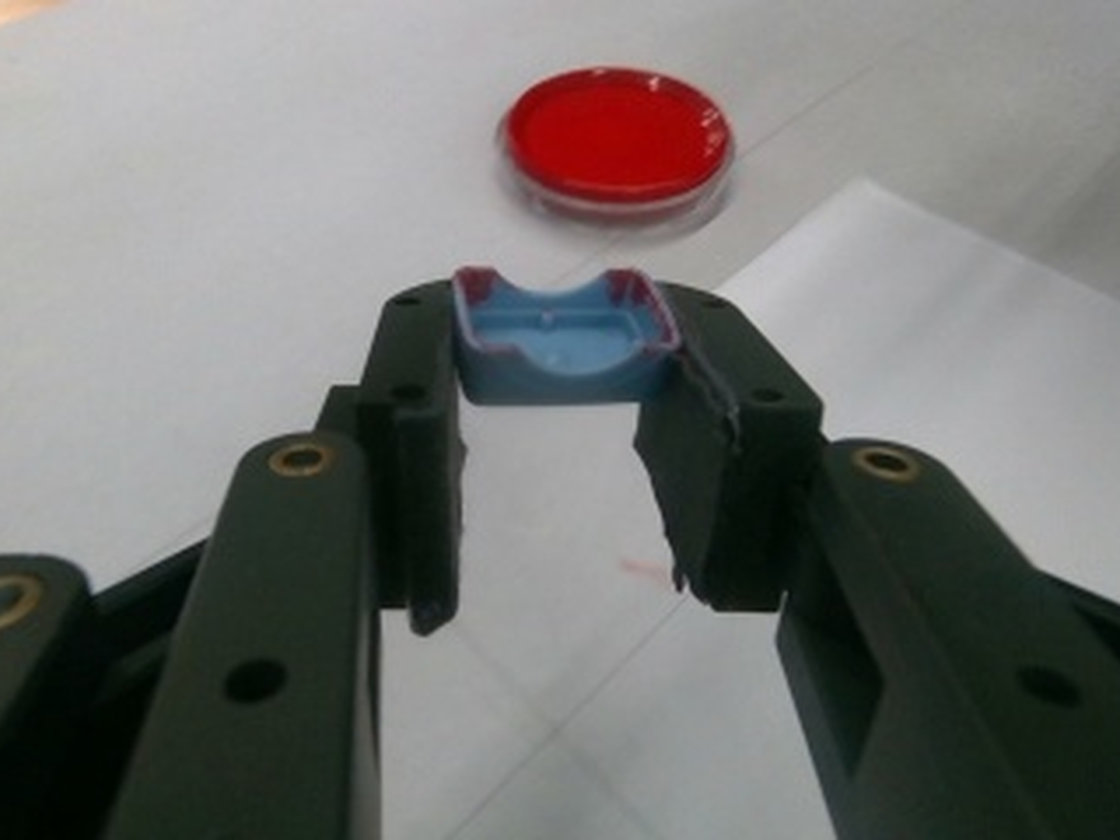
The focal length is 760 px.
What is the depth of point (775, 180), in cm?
26.3
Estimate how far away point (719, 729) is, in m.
0.154
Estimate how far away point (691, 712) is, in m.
0.156
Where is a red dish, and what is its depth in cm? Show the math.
Location: (614, 138)
Edges: (505, 143), (729, 143)
Size in pixels = 729 − 505 = 224 px
Real size ≈ 7.4 cm
Depth = focal length × real size ÷ size in pixels = 760 × 7.4 ÷ 224 = 25.1 cm
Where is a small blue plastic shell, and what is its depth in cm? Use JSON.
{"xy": [565, 334], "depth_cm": 8.5}
